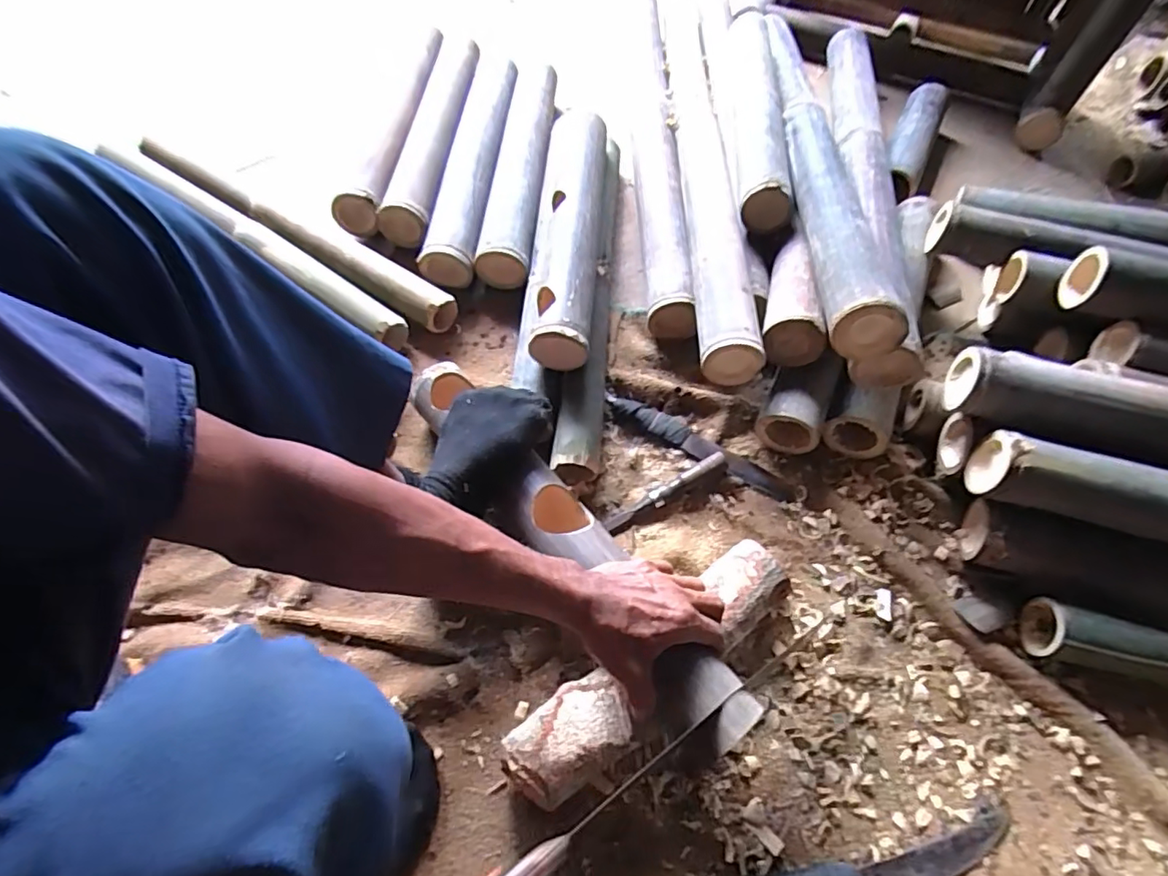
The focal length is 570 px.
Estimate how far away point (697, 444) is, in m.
0.73
